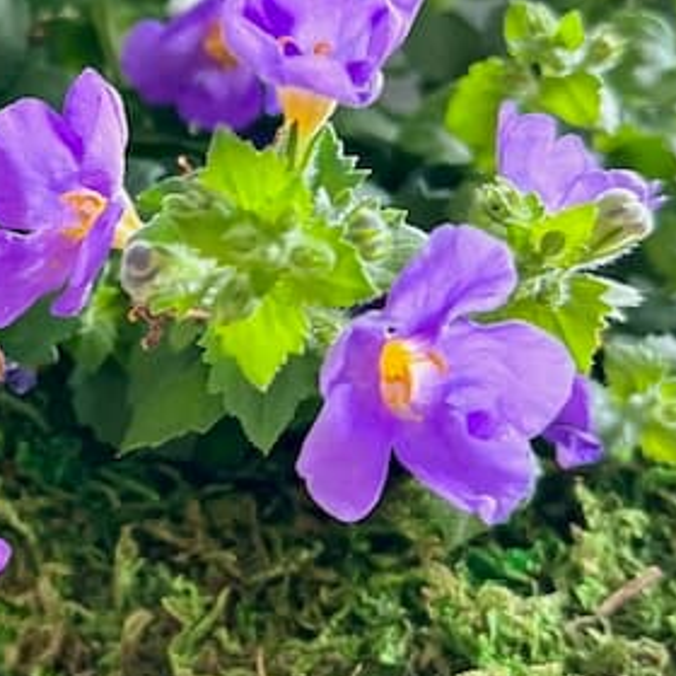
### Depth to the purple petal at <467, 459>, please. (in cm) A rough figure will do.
The camera is separated from the purple petal at <467, 459> by 29 centimetres.

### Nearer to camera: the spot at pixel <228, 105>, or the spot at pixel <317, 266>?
Between the spot at pixel <228, 105> and the spot at pixel <317, 266>, the lens is nearest to the spot at pixel <317, 266>.

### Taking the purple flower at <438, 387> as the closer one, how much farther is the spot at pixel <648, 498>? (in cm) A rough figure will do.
The range offset of the spot at pixel <648, 498> beyond the purple flower at <438, 387> is 5 centimetres.

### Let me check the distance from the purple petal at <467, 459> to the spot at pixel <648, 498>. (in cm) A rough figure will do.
Straight-line distance, the purple petal at <467, 459> to the spot at pixel <648, 498>: 5 centimetres.

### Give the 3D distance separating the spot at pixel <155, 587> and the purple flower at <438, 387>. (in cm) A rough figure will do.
The estimated distance from the purple flower at <438, 387> to the spot at pixel <155, 587> is 5 centimetres.

